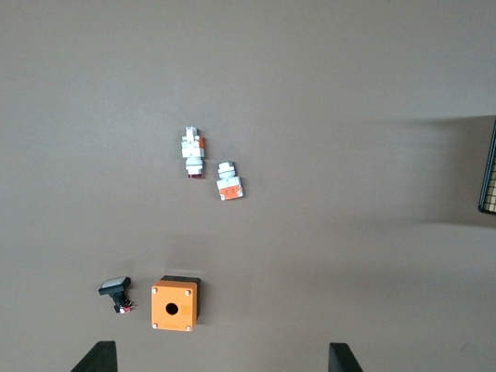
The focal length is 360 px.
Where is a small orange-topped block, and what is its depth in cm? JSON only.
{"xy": [175, 293], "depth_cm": 60.8}
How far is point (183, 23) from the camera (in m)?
0.596
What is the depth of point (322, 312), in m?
0.653
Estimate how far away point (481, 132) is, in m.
0.582
